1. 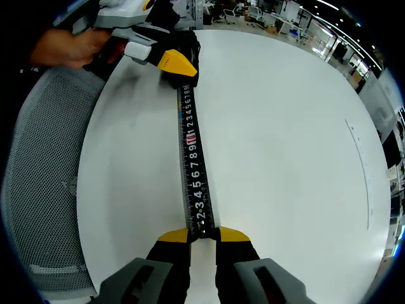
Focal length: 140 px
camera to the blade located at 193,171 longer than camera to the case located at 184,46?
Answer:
No.
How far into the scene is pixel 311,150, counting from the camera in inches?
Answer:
About 5.8 inches from the camera.
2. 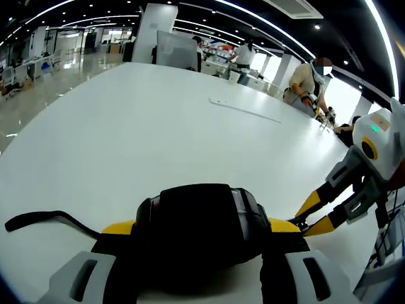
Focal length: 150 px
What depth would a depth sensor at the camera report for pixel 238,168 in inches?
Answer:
Looks like 9.4 inches.
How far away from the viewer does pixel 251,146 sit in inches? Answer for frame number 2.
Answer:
Depth: 12.3 inches.
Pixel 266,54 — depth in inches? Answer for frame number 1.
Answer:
Roughly 9.3 inches from the viewpoint.
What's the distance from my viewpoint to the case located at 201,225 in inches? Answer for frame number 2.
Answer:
Its depth is about 2.5 inches.
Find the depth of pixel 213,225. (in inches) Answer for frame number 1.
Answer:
That's 4.1 inches.
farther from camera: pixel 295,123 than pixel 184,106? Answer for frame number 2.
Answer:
Yes.
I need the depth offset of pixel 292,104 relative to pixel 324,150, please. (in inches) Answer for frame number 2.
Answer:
About 25.5 inches further away.
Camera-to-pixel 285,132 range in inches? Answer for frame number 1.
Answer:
Pixel 285,132 sits about 6.2 inches away.
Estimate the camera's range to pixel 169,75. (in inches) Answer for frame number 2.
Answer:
Roughly 25.7 inches.
